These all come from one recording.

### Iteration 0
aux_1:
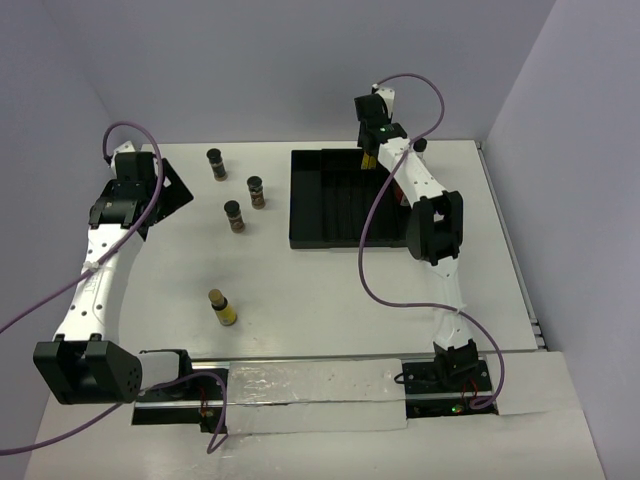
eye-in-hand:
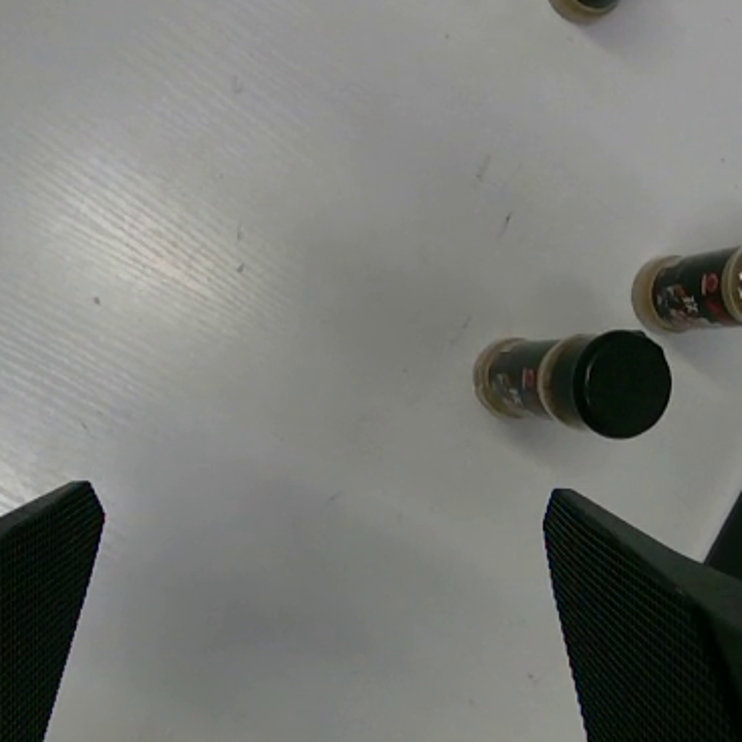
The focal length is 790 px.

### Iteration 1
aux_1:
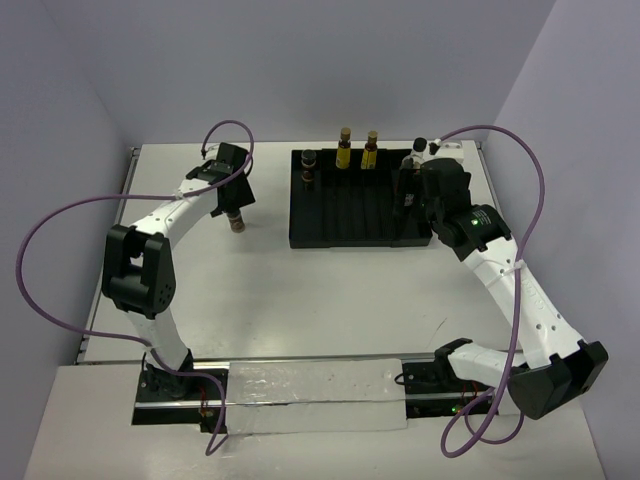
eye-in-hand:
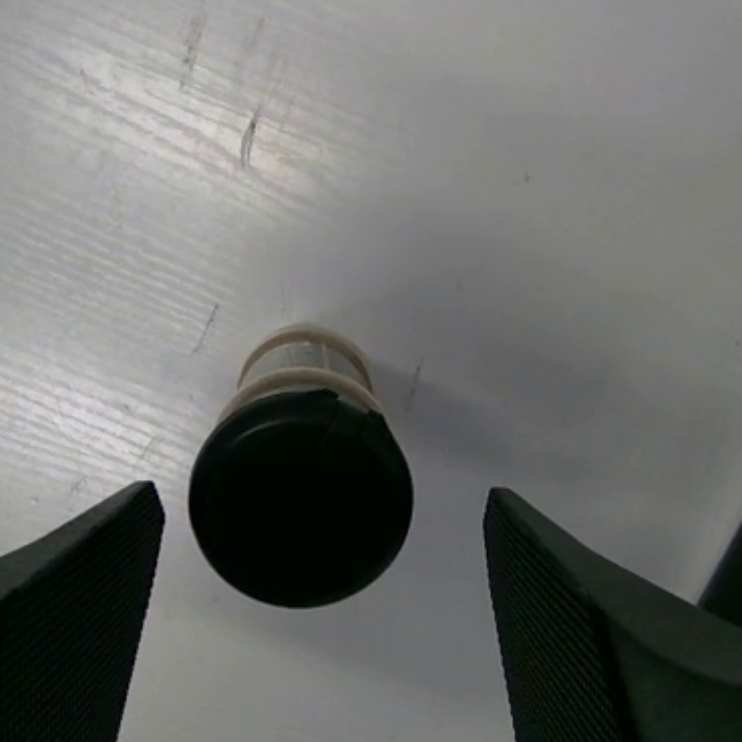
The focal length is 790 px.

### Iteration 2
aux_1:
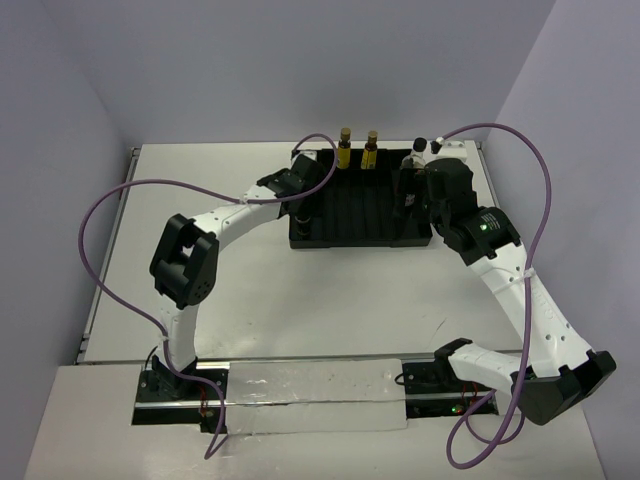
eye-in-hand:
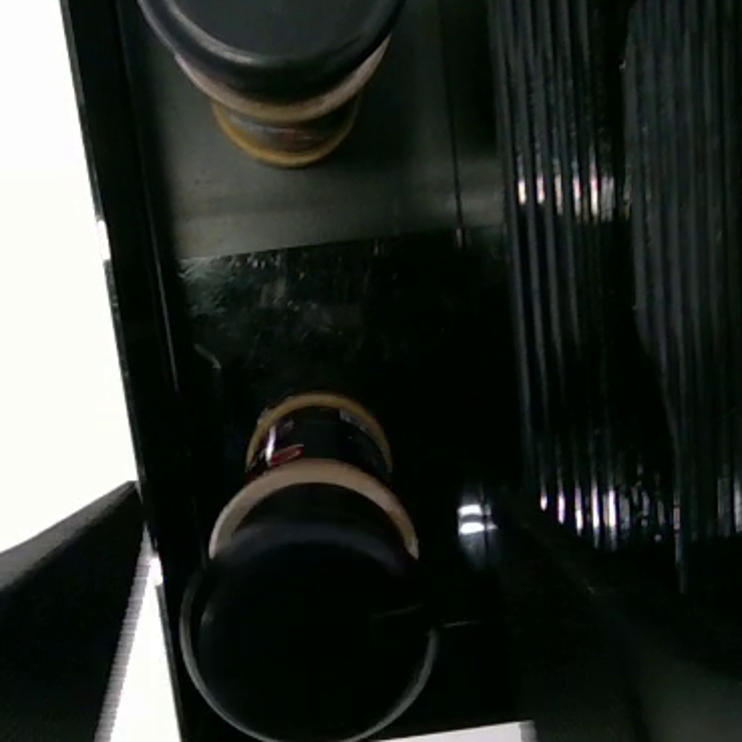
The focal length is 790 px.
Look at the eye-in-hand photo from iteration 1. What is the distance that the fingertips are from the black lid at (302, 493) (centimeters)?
1.1cm

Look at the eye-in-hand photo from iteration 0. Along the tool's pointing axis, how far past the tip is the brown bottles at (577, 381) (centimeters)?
10.9cm

